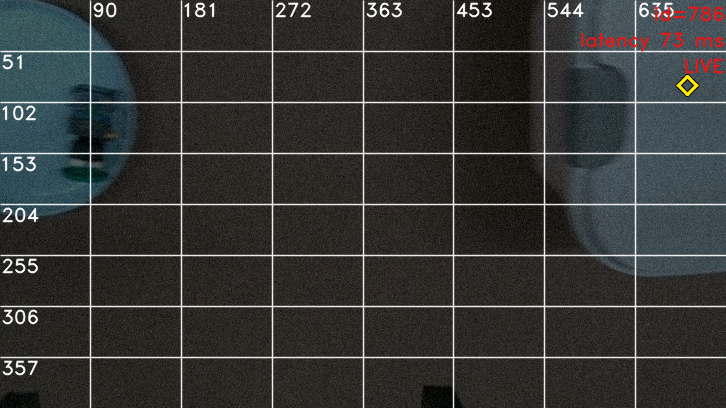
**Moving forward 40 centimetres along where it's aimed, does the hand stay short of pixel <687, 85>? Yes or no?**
no

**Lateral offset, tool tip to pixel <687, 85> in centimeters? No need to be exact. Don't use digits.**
right by twenty-seven centimetres

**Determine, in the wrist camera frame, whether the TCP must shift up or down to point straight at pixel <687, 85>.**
up

